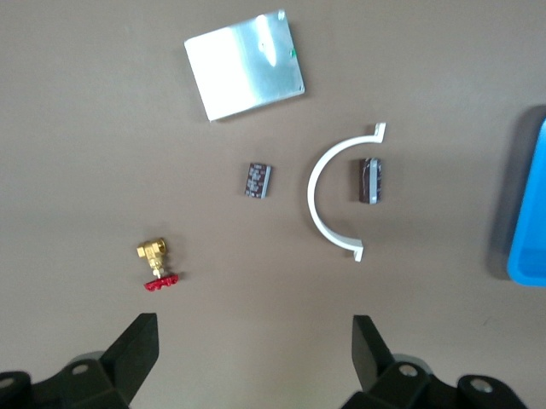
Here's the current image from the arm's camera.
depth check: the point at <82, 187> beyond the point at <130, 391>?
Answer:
Yes
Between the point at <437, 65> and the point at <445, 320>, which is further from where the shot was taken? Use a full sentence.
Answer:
Between the point at <445, 320> and the point at <437, 65>, the one lying at greater depth is the point at <445, 320>.
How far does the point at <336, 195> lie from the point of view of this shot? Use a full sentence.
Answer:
Along the camera's viewing axis, the point at <336, 195> is 49.2 centimetres out.
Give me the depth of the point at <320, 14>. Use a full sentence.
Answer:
The range from the camera to the point at <320, 14> is 43.3 centimetres.
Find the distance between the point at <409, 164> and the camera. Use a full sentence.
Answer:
From where the picture was taken, the point at <409, 164> is about 47.8 centimetres away.
